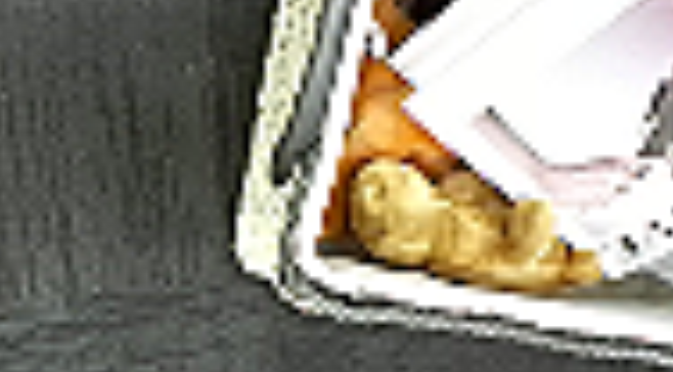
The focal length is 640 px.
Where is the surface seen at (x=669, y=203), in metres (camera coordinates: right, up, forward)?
(0.232, -0.012, 0.438)

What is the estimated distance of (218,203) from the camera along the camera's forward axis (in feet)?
1.560

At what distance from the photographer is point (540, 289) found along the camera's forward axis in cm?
44.7

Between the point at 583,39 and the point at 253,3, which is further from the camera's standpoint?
the point at 253,3

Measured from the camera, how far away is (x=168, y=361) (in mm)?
463

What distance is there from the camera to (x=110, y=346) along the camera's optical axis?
0.452 metres

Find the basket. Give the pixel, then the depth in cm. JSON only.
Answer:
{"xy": [304, 139], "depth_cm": 31.5}

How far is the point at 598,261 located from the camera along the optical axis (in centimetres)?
45.7

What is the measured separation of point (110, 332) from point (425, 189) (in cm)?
24.3

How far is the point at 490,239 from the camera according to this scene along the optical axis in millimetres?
402

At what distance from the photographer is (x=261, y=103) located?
0.470m

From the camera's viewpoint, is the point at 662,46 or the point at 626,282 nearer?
the point at 662,46

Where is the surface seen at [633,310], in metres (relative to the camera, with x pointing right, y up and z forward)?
(0.217, -0.091, 0.456)

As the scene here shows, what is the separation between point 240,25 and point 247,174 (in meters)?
0.110

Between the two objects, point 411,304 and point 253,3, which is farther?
point 253,3

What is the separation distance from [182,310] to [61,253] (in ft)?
0.302

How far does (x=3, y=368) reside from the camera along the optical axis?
1.416ft

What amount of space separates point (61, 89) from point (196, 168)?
104 mm
